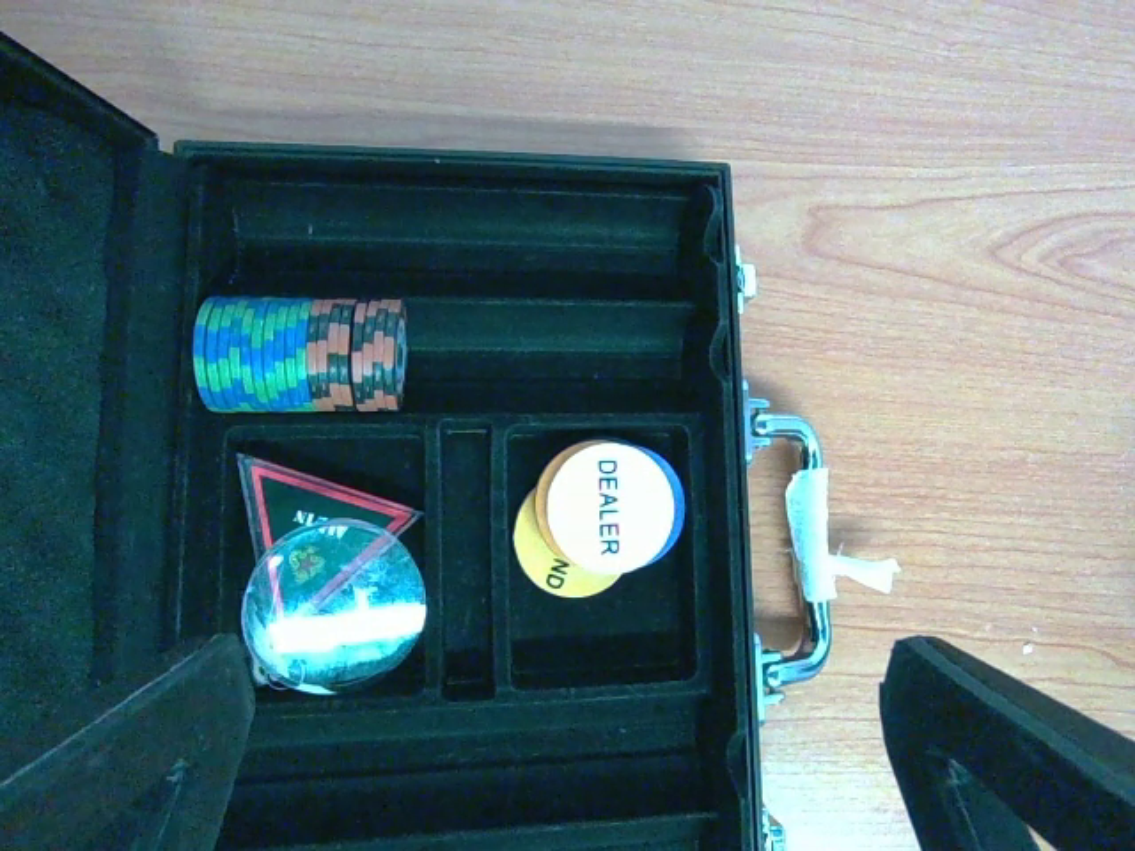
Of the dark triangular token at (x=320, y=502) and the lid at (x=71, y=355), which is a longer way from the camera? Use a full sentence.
Between the dark triangular token at (x=320, y=502) and the lid at (x=71, y=355), the greater distance from the camera belongs to the dark triangular token.
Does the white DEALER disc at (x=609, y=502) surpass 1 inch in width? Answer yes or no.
yes
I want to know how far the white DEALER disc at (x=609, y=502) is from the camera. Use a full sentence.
In this image, the depth of the white DEALER disc at (x=609, y=502) is roughly 0.252 meters.
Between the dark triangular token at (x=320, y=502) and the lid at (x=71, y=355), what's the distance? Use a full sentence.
A straight line from the dark triangular token at (x=320, y=502) to the lid at (x=71, y=355) would be 0.090 meters long.
